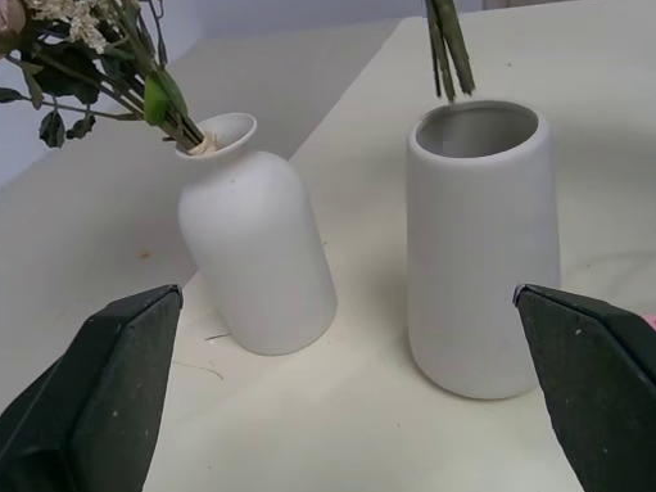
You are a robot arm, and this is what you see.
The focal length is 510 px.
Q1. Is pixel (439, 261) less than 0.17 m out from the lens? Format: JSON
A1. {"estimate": false}

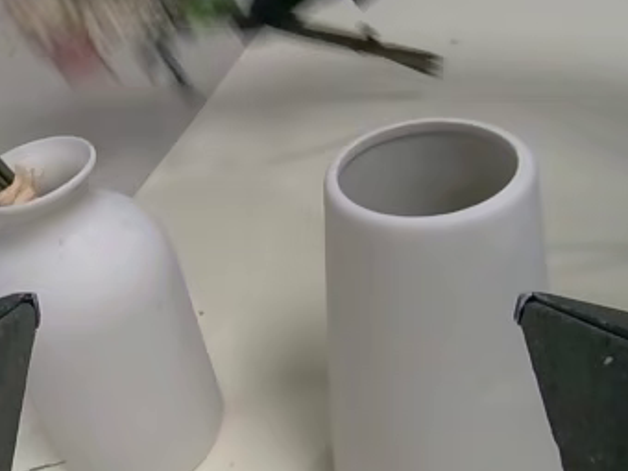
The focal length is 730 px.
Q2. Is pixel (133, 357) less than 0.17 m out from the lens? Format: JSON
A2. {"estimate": false}

